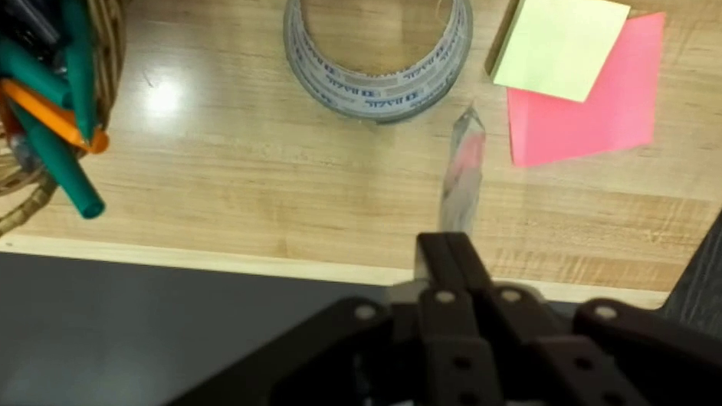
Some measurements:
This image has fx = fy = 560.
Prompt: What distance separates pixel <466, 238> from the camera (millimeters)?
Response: 163 mm

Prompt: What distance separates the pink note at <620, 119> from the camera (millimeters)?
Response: 317 mm

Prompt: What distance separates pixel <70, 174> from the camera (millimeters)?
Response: 178 mm

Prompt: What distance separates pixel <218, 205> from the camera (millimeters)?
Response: 364 mm

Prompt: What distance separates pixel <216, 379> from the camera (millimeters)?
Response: 97 mm

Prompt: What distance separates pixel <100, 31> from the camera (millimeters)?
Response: 173 mm

